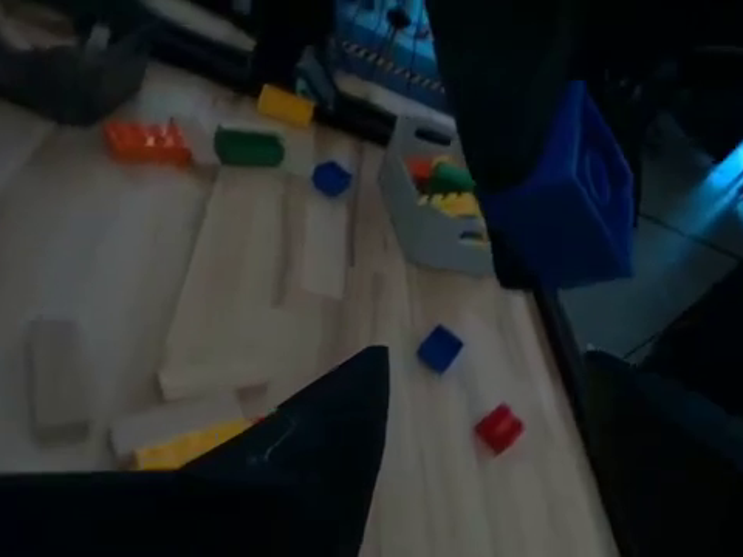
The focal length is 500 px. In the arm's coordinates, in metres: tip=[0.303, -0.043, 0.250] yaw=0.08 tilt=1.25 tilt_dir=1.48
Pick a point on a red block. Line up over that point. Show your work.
Red block: pixel (497, 427)
Going straight down, the gripper lands: below the image
Offset right in the image: about 0.171 m
Offset up in the image: about 0.176 m
Image right, in the arm's axes = (cos(yaw), sin(yaw)) = (cos(0.08), sin(0.08)) = (0.997, 0.080)
Image up, in the arm's axes = (-sin(yaw), cos(yaw)) = (-0.080, 0.997)
Move = offset right * image right + offset up * image up = 0.171 * (0.997, 0.080) + 0.176 * (-0.080, 0.997) = (0.156, 0.189) m
New position = tip + move = (0.303, -0.043) + (0.156, 0.189) = (0.459, 0.146) m
Length of the move = sqrt(0.156^2 + 0.189^2) = 0.245 m
Lined up before moving (within 0.02 m)? 0.245 >= 0.02, so no
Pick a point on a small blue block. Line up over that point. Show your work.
Small blue block: pixel (440, 348)
Going straight down, the gripper lands: below the image
Offset right in the image: about 0.111 m
Offset up in the image: about 0.239 m
Image right, in the arm's axes = (cos(yaw), sin(yaw)) = (cos(0.08), sin(0.08)) = (0.997, 0.080)
Image up, in the arm's axes = (-sin(yaw), cos(yaw)) = (-0.080, 0.997)
Move = offset right * image right + offset up * image up = 0.111 * (0.997, 0.080) + 0.239 * (-0.080, 0.997) = (0.092, 0.247) m
New position = tip + move = (0.303, -0.043) + (0.092, 0.247) = (0.395, 0.204) m
Length of the move = sqrt(0.092^2 + 0.247^2) = 0.264 m
Lined up before moving (within 0.02 m)? 0.264 >= 0.02, so no
